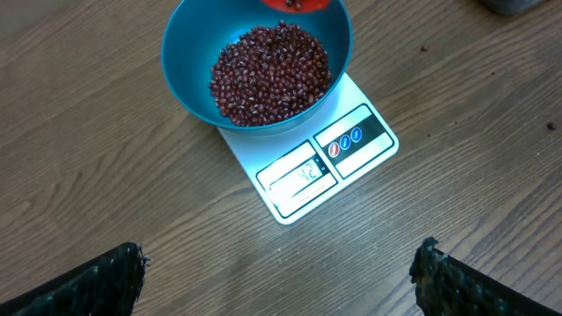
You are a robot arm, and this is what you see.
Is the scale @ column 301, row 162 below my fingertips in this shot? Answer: no
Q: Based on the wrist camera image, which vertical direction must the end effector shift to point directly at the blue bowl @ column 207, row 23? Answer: up
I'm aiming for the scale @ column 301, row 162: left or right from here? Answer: right
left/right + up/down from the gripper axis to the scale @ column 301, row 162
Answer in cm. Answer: right: 2 cm and down: 6 cm
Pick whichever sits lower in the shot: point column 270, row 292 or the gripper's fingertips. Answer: point column 270, row 292
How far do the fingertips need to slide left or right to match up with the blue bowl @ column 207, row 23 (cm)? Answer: left: 8 cm
